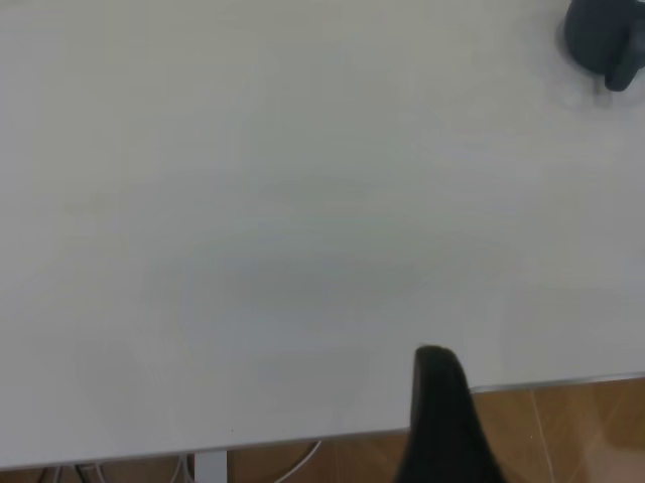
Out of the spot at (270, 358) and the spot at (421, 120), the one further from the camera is the spot at (421, 120).
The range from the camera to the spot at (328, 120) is 56.8 centimetres.
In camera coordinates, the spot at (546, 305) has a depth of 49.0 centimetres.
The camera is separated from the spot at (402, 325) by 48.5 centimetres.
